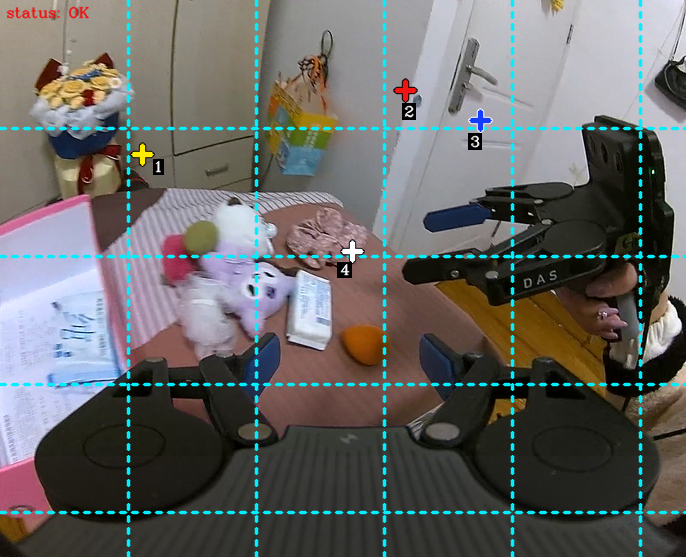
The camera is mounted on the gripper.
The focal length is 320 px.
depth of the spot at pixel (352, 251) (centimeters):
43.1
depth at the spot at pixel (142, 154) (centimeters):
84.8
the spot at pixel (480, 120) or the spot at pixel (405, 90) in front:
spot at pixel (405, 90)
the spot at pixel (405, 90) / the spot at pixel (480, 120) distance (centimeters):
37.0
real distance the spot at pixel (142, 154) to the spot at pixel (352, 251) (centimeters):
86.3
